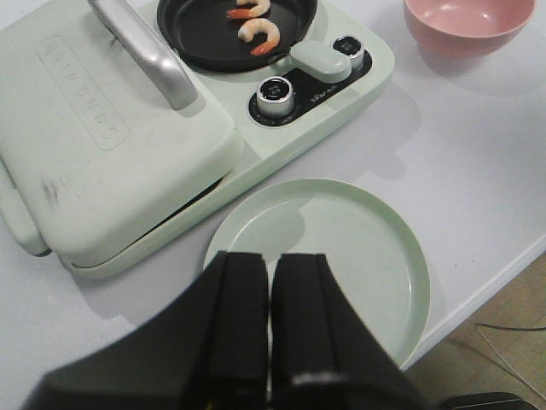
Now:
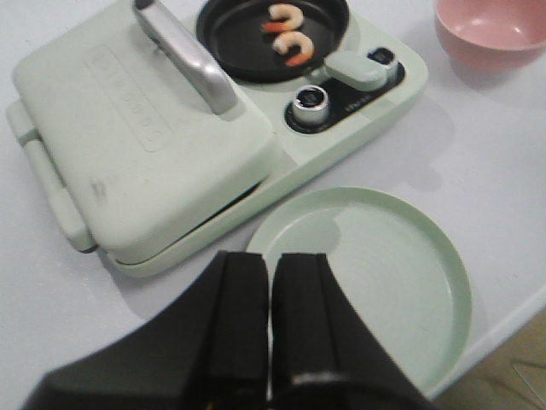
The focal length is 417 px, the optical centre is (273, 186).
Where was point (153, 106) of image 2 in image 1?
[109, 100]
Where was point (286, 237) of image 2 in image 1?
[250, 230]
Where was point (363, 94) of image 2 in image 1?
[329, 85]
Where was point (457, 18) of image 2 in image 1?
[426, 4]
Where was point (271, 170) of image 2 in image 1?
[234, 165]
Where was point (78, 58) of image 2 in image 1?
[30, 49]
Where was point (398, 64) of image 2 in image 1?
[365, 53]
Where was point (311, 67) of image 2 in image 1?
[277, 56]
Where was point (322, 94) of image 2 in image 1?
[287, 85]
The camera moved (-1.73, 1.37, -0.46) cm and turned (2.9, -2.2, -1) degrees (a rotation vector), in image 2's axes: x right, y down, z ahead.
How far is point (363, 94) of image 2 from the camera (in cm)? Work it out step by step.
Same point in image 1: (329, 85)
Lens distortion: small
Without the rotation = (329, 85) rotated by (-2.9, 2.2, 1) degrees = (346, 108)
Parallax in x = 346 - 363 = -17 px
Pixels from centre = 346 - 273 = 73 px
Depth = (focal length · move right - pixels from centre · move ahead) / parallax = (417 · (-1.73) - 73 · (-0.46)) / (-17) = (-721.41 - (-33.58)) / (-17) = -687.83 / (-17) = 40.5 cm
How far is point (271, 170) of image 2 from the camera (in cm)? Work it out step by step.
Same point in image 1: (234, 165)
Lens distortion: small
Without the rotation = (234, 165) rotated by (-2.9, 2.2, 1) degrees = (250, 186)
Parallax in x = 250 - 271 = -21 px
Pixels from centre = 250 - 273 = -23 px
Depth = (focal length · move right - pixels from centre · move ahead) / parallax = (417 · (-1.73) - (-23) · (-0.46)) / (-21) = (-721.41 - 10.58) / (-21) = -731.99 / (-21) = 34.9 cm
